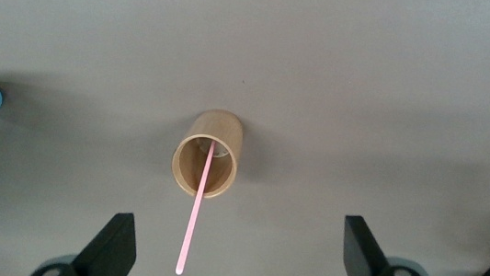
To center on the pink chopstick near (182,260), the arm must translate left.
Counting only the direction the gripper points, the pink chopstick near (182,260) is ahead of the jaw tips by 19.0 cm.
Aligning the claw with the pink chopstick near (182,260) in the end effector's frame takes 7.5 cm left and 13.6 cm down.
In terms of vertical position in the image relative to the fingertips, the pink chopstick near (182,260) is further down.
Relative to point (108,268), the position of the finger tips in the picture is higher.
